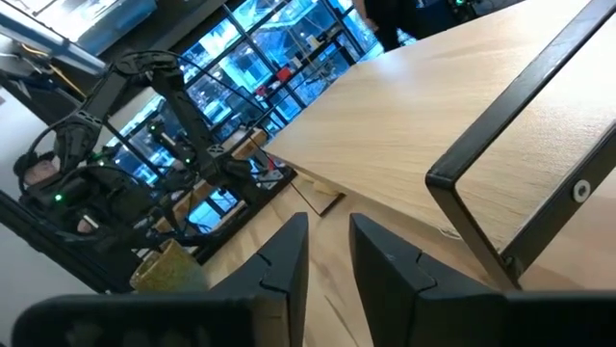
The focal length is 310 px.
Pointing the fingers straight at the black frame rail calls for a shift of 2.0 inches right and 0.1 inches down.
